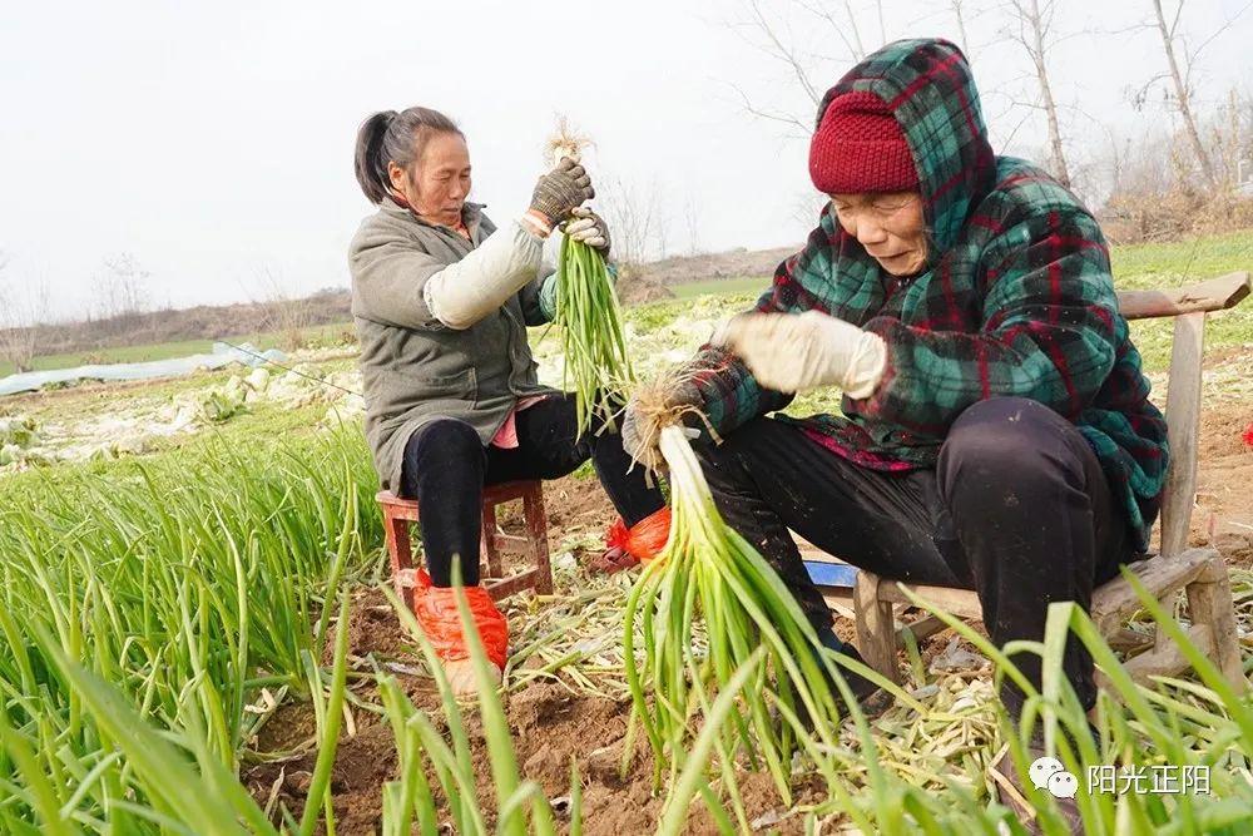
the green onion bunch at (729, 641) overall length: 0.5 m
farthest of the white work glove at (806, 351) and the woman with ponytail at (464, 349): The woman with ponytail
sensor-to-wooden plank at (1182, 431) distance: 2.3 m
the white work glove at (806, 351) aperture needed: 0.1 m
